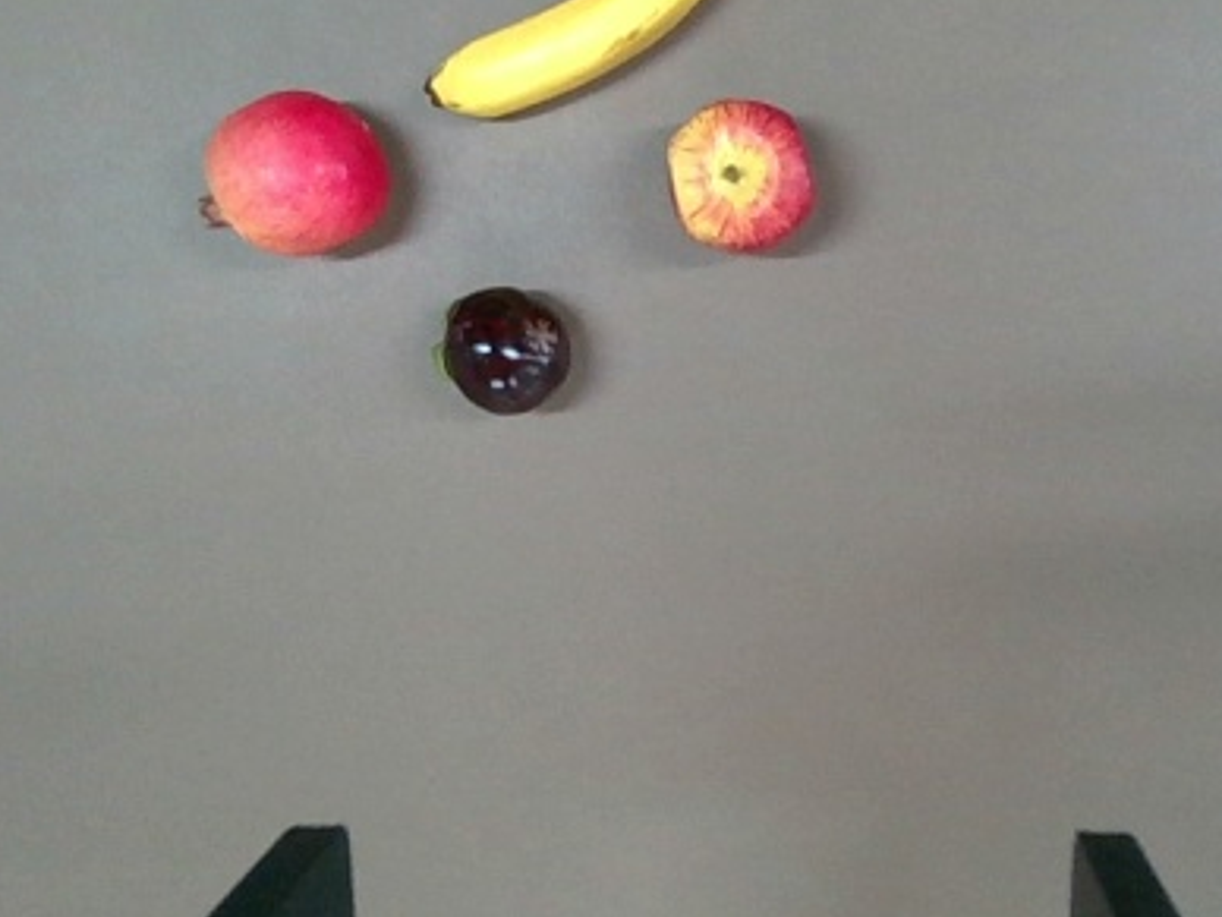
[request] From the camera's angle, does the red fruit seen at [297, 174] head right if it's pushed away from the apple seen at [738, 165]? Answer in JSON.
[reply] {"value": "no"}
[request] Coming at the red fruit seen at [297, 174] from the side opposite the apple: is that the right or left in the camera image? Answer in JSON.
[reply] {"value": "left"}
